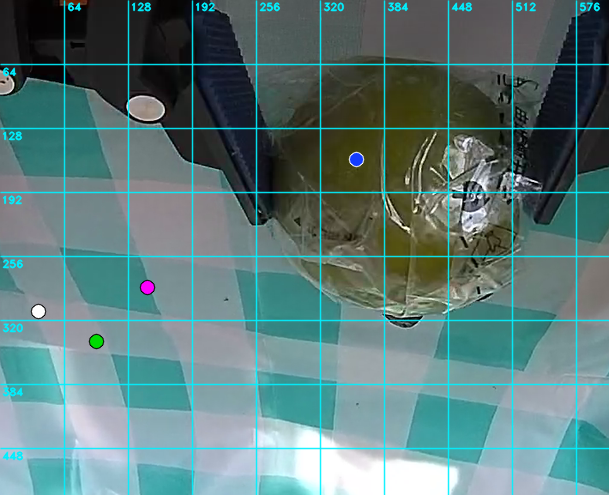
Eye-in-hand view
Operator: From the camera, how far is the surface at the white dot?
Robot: About 35.3 centimeters
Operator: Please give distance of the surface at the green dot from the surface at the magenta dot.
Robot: About 9.2 centimeters
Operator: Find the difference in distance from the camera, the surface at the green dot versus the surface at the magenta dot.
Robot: About 5.7 centimeters
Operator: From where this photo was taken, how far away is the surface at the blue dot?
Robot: About 9.7 centimeters
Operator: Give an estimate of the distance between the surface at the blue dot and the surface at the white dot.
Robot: About 33.3 centimeters
